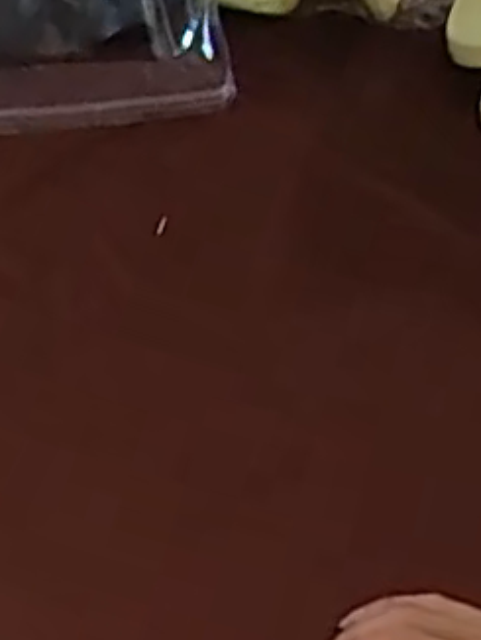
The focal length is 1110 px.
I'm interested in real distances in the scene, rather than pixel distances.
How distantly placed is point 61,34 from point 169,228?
200 millimetres

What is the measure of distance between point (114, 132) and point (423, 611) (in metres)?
0.372

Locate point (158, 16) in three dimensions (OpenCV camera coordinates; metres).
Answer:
(-0.064, -0.236, 0.840)

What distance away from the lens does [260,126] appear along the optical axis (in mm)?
774

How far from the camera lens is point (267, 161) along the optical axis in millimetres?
762

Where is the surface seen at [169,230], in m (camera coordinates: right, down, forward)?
(-0.046, -0.058, 0.711)

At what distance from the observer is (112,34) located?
784 mm

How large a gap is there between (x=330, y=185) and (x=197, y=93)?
0.377 ft

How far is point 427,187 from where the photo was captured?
0.785m

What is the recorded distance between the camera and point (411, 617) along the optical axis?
514 mm

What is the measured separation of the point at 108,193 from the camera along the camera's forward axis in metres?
0.704

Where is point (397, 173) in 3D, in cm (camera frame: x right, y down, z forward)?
(11.1, -10.4, 78.5)

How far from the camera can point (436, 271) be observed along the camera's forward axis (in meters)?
0.755

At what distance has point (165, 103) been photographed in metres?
0.758

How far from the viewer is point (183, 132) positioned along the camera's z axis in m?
0.748

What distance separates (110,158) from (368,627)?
347mm

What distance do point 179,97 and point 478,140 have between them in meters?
0.224

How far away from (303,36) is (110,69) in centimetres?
15.9
